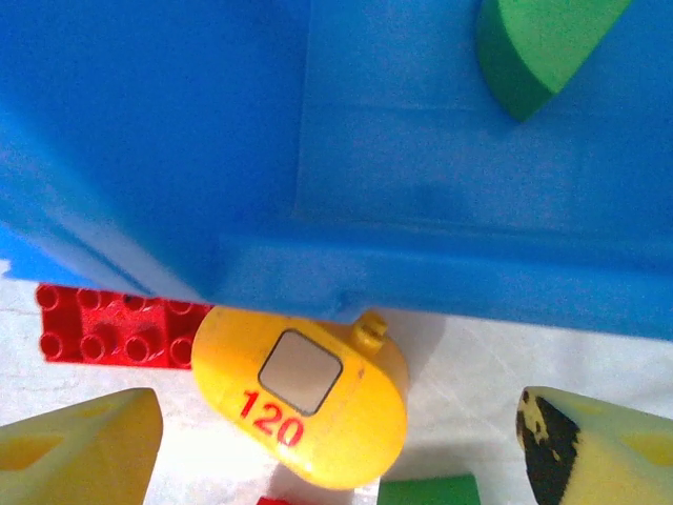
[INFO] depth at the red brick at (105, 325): 134 millimeters
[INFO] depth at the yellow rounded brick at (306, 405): 109 millimeters
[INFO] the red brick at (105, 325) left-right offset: Left: 75 millimeters
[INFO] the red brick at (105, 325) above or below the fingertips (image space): Above
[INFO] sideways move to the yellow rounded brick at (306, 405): Left: 8 millimeters
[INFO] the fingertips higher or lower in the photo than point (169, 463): Higher
